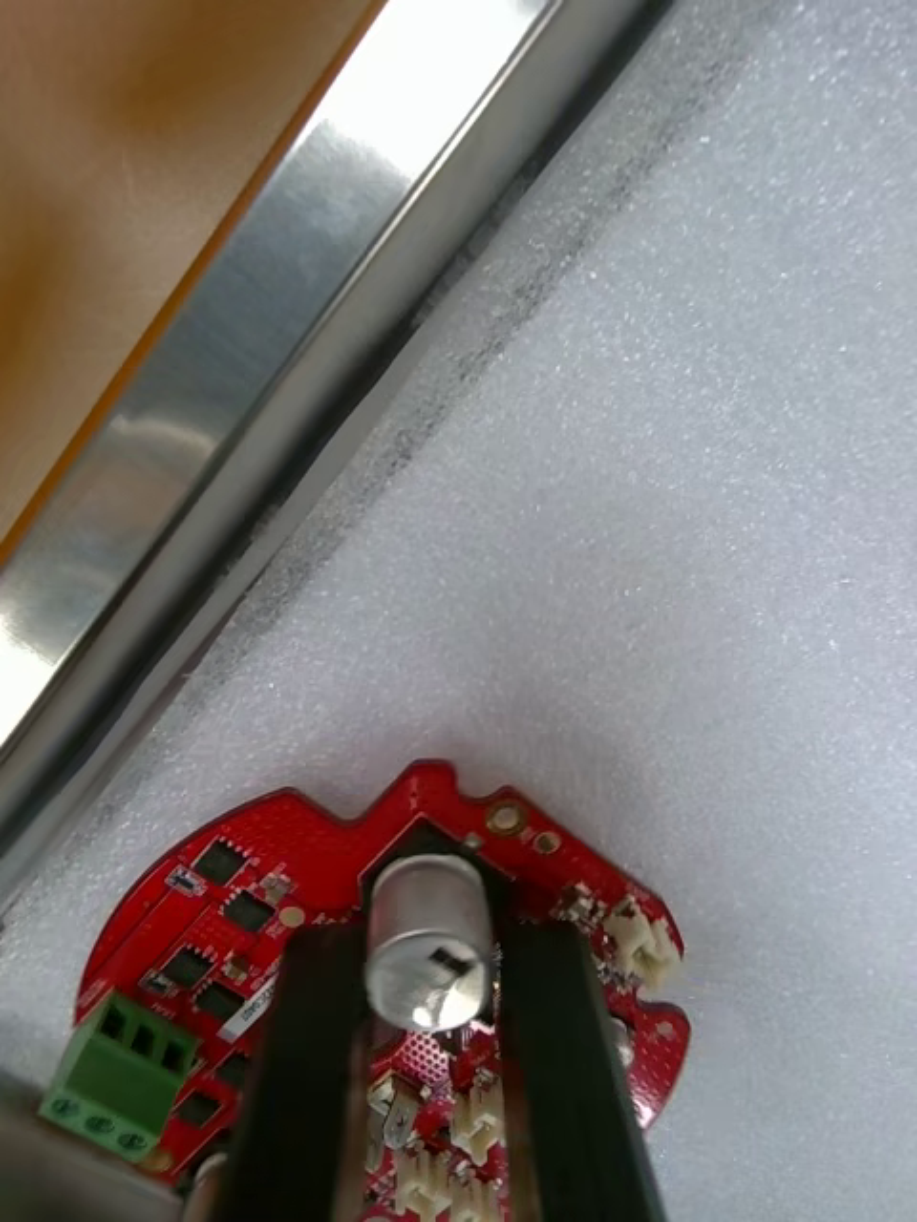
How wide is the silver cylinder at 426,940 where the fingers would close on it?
0.6 inches
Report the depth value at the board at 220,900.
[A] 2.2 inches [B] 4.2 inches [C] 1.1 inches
[B] 4.2 inches
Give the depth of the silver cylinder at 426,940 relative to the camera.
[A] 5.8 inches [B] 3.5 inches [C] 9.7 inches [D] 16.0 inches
[B] 3.5 inches
